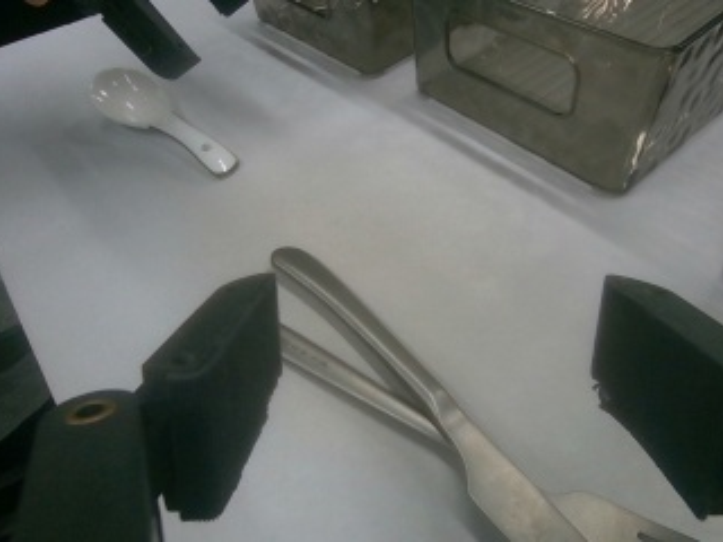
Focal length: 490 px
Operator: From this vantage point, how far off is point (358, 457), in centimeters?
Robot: 17.6 centimeters
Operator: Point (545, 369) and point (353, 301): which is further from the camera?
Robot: Point (353, 301)
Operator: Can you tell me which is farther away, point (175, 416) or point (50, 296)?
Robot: Point (50, 296)
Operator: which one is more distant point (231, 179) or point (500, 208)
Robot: Point (231, 179)
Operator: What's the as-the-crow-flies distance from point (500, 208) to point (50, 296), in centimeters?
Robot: 22.5 centimeters
